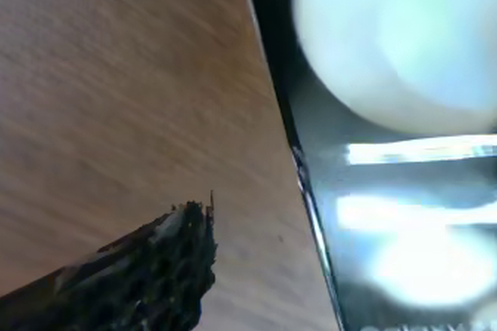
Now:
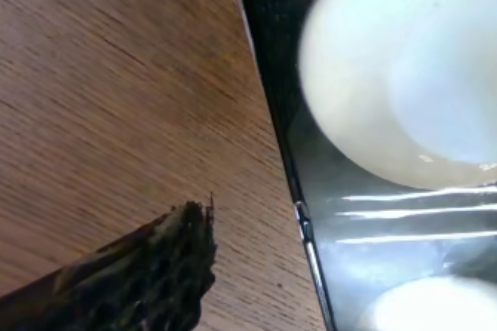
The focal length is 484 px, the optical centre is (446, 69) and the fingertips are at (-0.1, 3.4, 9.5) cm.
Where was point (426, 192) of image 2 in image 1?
[421, 139]
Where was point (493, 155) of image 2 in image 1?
[485, 101]
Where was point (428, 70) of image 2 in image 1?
[419, 14]
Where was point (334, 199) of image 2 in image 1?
[330, 146]
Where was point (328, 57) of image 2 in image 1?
out of view
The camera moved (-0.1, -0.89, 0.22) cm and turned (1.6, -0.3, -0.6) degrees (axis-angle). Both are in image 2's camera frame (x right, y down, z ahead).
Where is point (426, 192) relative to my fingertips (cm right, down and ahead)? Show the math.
Same point in image 1: (421, 139)
Lens distortion: small
Corrected for the turn = (421, 139) rotated by (-1.6, 0.3, 0.6) degrees = (423, 153)
Shift in y = 153 - 192 = -39 px
Pixels from centre = 153 - 69 = 84 px
Depth = (focal length × move down - pixels from centre × move ahead) / shift = (484 × (-0.89) - 84 × 0.22) / (-39) = (-430.76 - 18.48) / (-39) = -449.24 / (-39) = 11.5 cm
Right of the camera = (x - centre x) × depth / focal length = (426 - 446) × 11.5 / 484 = -0.5 cm
Down from the camera = (y - centre y) × depth / focal length = (192 - 69) × 11.5 / 484 = 2.9 cm
From the fingertips = (right, down, depth) - fingertips = (-0.5, 2.9, 11.5) - (-0.1, 3.4, 9.5) = (-0.4, -0.5, 2.0) cm
Between the fingers? no
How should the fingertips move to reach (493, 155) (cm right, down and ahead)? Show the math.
Same point in image 1: (485, 101)
Lens distortion: small
Corrected for the turn = (485, 101) rotated by (-1.6, 0.3, 0.6) degrees = (487, 115)
Shift in y = 115 - 155 = -40 px
Pixels from centre = 115 - 69 = 46 px
Depth = (focal length × move down - pixels from centre × move ahead) / shift = (484 × (-0.89) - 46 × 0.22) / (-40) = (-430.76 - 10.12) / (-40) = -440.88 / (-40) = 11.0 cm
Right of the camera = (x - centre x) × depth / focal length = (493 - 446) × 11.0 / 484 = 1.1 cm
Down from the camera = (y - centre y) × depth / focal length = (155 - 69) × 11.0 / 484 = 2.0 cm
From the fingertips = (right, down, depth) - fingertips = (1.1, 2.0, 11.0) - (-0.1, 3.4, 9.5) = (1.2, -1.4, 1.5) cm
Between the fingers? no
